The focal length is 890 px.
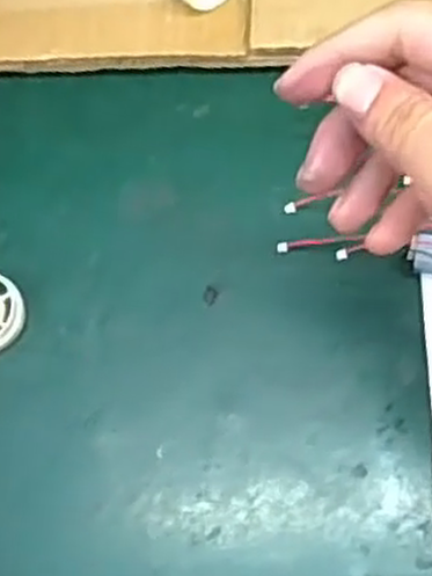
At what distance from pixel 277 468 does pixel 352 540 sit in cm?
4.8

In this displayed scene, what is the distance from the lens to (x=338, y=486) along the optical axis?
41.3cm

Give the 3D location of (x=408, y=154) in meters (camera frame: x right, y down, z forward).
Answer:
(0.058, -0.040, 0.269)

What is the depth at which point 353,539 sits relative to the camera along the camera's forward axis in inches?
15.84

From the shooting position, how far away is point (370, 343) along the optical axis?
1.420ft

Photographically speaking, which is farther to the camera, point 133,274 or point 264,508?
point 133,274

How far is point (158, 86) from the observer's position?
48.3cm

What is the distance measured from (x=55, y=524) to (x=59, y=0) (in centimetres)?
27.7

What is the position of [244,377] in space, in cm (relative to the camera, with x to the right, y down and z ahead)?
(1.4, 4.4, 43.5)

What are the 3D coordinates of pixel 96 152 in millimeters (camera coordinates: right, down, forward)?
(-62, -71, 483)

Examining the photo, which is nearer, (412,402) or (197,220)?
(412,402)

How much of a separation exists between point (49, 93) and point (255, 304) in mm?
162

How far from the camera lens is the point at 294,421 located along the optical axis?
425mm

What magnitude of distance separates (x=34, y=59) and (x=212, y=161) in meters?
0.107

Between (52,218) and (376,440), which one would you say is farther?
(52,218)

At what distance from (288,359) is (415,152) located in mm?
187

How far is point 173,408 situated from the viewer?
1.419ft

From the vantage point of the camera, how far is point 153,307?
45.1cm

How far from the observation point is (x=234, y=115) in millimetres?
474

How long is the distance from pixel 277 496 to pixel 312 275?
111mm

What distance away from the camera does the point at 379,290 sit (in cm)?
44.1
